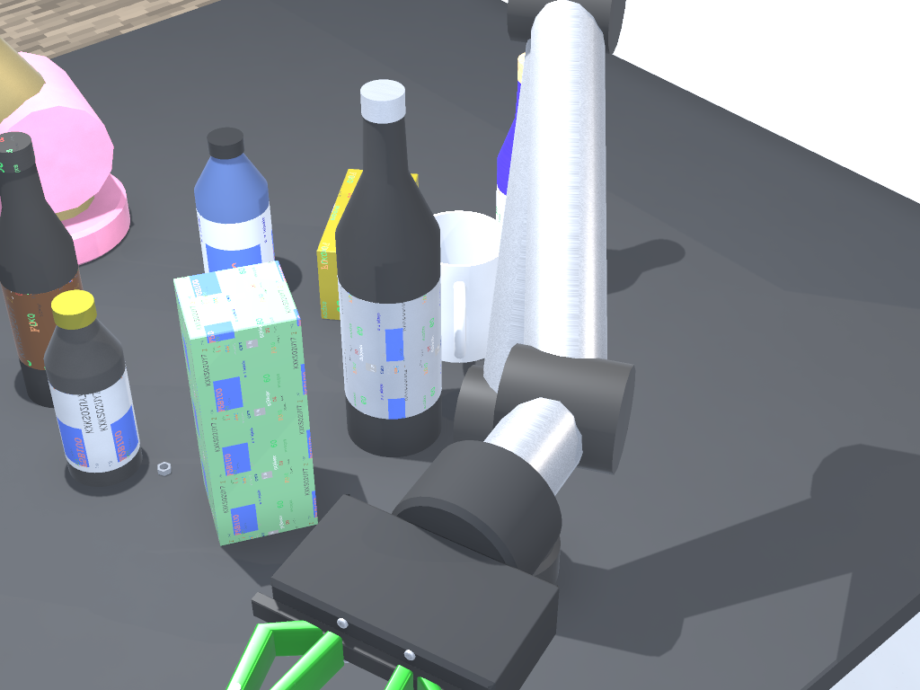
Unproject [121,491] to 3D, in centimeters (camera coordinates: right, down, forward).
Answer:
(-25.7, 11.2, 109.8)

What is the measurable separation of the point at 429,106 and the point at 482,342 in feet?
1.43

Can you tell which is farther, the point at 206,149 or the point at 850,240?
the point at 206,149

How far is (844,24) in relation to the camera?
1392 mm

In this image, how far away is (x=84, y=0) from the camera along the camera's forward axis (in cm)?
389.9

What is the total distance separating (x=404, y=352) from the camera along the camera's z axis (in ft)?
3.50

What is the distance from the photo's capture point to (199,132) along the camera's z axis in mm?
1518

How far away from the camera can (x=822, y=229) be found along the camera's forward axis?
137.8 centimetres

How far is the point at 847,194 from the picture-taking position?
4.678ft

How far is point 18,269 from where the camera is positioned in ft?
3.57

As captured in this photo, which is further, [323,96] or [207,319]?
[323,96]

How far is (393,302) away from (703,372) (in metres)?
0.31

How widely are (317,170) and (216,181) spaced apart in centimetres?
27.2

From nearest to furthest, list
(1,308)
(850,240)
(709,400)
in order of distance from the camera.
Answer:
(709,400) < (1,308) < (850,240)

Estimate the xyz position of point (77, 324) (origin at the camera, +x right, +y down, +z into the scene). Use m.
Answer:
(-0.271, -0.014, 1.023)

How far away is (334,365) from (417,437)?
0.430ft

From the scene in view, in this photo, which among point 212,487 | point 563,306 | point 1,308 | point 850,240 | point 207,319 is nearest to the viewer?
point 563,306

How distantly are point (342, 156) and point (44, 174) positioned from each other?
326mm

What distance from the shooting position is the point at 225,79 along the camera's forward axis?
5.279 ft

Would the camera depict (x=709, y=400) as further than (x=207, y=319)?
Yes

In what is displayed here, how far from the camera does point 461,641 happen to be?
24.14 inches

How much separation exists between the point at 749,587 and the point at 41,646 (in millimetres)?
492

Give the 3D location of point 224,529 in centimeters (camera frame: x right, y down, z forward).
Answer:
(-17.1, 13.3, 104.5)
